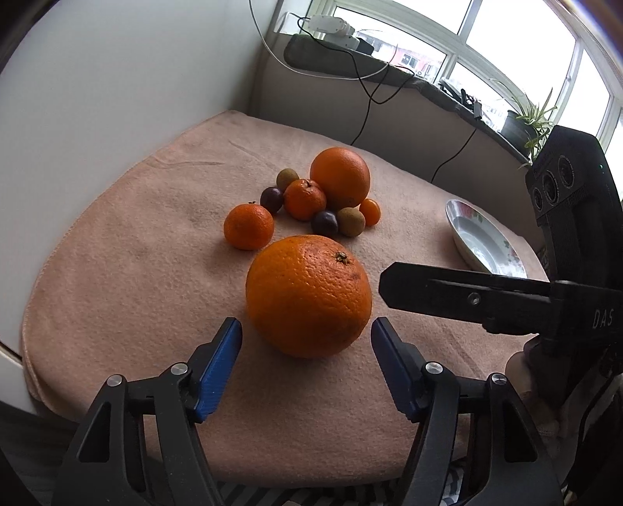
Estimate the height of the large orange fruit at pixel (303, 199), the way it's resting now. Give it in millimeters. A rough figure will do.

Approx. 27 mm

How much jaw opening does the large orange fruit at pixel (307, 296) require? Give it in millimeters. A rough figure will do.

Approx. 65 mm

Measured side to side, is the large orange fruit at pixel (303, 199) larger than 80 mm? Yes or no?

No

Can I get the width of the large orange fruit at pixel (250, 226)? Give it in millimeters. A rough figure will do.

Approx. 37 mm

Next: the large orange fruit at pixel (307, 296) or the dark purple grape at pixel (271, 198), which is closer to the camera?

The large orange fruit

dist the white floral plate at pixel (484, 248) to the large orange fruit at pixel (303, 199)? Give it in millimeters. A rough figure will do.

Approx. 307 mm

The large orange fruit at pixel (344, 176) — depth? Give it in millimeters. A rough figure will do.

Approx. 220 mm

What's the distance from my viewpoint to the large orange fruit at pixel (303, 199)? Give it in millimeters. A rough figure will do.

Approx. 206 mm

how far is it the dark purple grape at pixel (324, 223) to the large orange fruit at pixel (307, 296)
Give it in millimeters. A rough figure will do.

Approx. 109 mm

